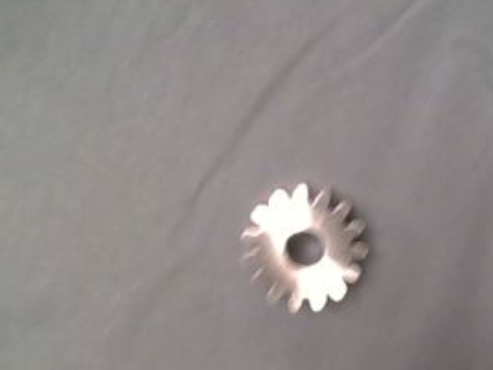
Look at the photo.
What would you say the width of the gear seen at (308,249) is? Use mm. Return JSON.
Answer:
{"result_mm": 44}
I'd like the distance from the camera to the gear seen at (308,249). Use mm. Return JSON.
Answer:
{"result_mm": 297}
